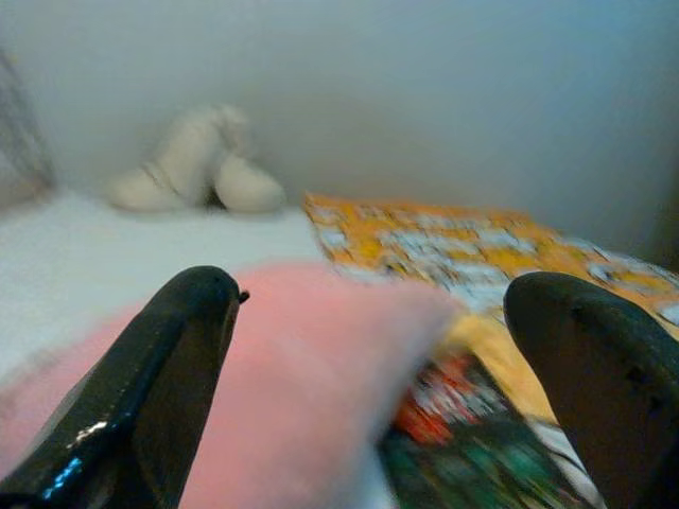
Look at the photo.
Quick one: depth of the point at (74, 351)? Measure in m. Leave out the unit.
0.311
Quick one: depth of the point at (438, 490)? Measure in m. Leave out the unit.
0.341
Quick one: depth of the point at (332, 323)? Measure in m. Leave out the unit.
0.337
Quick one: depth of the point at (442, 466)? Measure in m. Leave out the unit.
0.361
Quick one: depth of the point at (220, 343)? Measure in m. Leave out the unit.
0.093
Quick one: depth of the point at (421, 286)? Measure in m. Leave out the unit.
0.449
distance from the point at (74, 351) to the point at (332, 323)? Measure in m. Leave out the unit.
0.188
